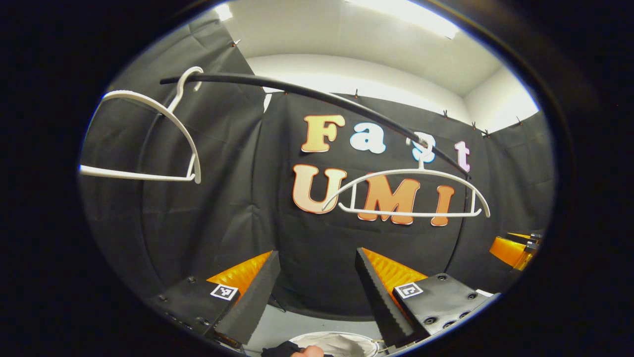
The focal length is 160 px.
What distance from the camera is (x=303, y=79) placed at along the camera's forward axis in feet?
4.237

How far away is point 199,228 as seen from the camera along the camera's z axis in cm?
58.4

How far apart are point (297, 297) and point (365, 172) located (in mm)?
1004

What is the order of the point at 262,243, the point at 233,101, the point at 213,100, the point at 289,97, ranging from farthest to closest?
1. the point at 289,97
2. the point at 262,243
3. the point at 233,101
4. the point at 213,100

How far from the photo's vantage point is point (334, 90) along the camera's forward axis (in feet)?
3.885

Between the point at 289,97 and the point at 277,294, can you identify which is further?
the point at 289,97

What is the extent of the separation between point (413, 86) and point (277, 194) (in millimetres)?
1885

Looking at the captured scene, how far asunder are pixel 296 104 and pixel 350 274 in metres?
1.415

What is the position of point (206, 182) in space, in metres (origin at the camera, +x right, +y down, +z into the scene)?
(-0.535, 0.009, 0.638)

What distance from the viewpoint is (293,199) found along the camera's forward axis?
3.134 ft

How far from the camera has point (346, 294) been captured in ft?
2.427

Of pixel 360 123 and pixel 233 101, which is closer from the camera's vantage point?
pixel 233 101

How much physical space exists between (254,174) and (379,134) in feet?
2.856

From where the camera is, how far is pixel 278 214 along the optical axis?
3.259ft

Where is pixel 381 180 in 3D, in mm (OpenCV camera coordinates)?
(369, 1, 841)

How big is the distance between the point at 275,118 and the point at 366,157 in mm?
760

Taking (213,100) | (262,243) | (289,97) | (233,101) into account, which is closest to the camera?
(213,100)

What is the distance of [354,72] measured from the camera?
132.9cm

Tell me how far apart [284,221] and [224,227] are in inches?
15.13

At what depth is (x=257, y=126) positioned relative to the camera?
3.485ft

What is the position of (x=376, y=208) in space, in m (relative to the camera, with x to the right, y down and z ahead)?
(0.334, 0.176, 0.827)

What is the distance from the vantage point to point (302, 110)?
3.568ft
